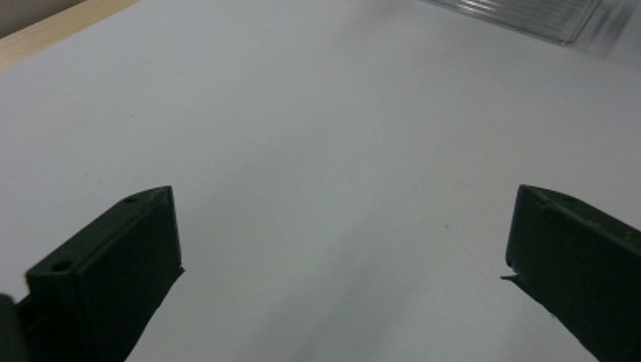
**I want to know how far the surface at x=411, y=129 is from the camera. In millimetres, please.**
245 millimetres

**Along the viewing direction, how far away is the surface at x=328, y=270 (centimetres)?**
18.7 centimetres

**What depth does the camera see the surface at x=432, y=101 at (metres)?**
0.261 metres

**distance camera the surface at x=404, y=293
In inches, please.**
7.1 inches

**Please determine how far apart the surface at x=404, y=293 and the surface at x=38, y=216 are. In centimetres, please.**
21.2 centimetres

